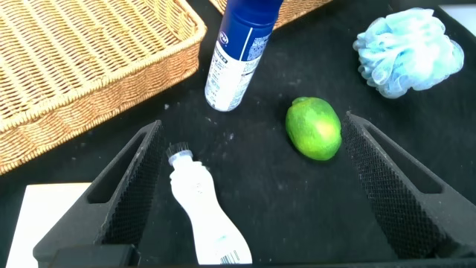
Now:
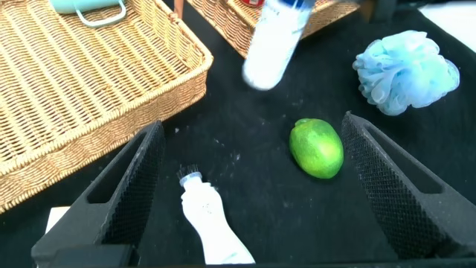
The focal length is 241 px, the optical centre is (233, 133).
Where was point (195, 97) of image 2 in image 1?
[186, 71]
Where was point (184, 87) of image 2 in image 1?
[174, 59]
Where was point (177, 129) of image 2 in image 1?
[167, 106]
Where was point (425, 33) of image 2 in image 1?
[431, 11]
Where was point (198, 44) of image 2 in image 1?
[191, 12]
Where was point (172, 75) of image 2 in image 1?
[161, 45]
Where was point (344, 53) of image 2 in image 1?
[345, 32]
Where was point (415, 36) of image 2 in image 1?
[421, 13]
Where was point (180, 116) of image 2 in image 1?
[170, 92]
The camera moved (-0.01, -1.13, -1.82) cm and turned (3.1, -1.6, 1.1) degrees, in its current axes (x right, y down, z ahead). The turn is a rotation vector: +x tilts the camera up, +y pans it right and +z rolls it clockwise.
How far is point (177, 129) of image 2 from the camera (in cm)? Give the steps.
Match in image 1: (167, 106)
Lens distortion: small
Without the rotation = (167, 106) rotated by (-3.1, 1.6, -1.1) degrees = (174, 120)
Shift in y = 120 - 129 = -9 px, too small to triangulate
Estimated depth ~ 32.7 cm
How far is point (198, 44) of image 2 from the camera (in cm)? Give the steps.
Match in image 1: (191, 12)
Lens distortion: small
Without the rotation = (191, 12) rotated by (-3.1, 1.6, -1.1) degrees = (197, 29)
Shift in y = 29 - 44 = -15 px
Pixels from centre = 29 - 133 = -104 px
Depth = (focal length * move down - pixels from centre * move ahead) / shift = (241 * (-1.13) - (-104) * (-1.82)) / (-15) = (-272.33 - 189.28) / (-15) = -461.61 / (-15) = 30.8 cm
